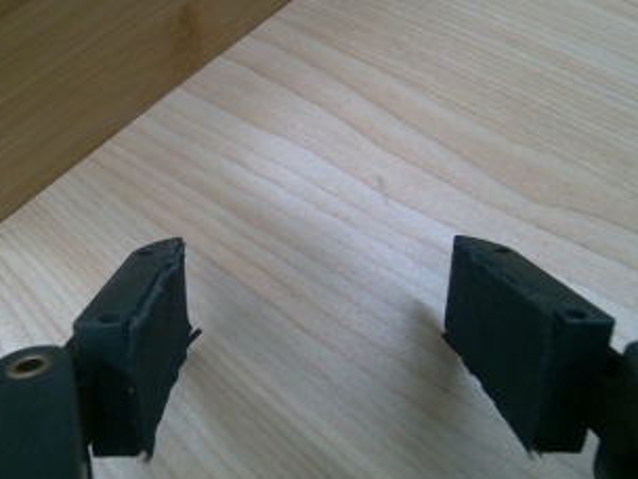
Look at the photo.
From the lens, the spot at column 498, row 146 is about 13.9 centimetres away.
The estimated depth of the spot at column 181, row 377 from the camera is 10.4 centimetres.
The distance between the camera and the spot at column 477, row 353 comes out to 8.5 centimetres.
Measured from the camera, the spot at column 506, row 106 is 14.7 centimetres away.
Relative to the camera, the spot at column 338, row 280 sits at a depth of 11.7 centimetres.
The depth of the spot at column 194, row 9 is 13.3 centimetres.
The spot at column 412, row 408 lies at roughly 10.4 centimetres from the camera.
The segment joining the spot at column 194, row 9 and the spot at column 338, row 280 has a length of 9.1 centimetres.
